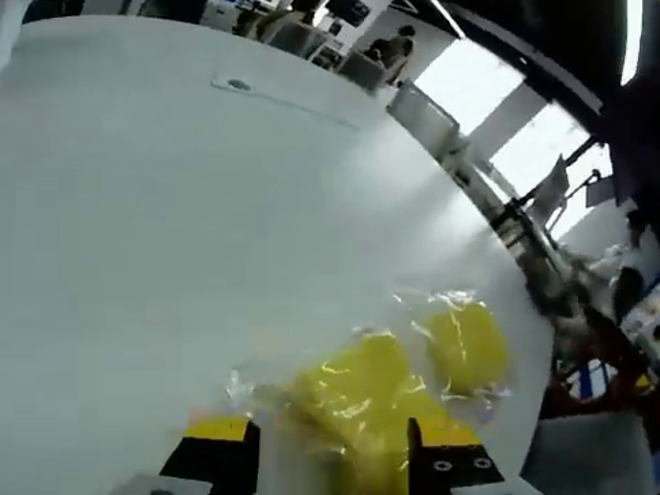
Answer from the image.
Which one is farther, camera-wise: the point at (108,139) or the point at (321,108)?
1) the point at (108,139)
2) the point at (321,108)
2

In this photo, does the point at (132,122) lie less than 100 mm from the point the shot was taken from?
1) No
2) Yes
1

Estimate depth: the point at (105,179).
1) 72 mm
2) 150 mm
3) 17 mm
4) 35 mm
2

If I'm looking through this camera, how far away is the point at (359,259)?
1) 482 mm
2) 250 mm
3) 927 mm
2

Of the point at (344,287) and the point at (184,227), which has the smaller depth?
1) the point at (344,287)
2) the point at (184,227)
2

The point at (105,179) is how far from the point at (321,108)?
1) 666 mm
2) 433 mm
2

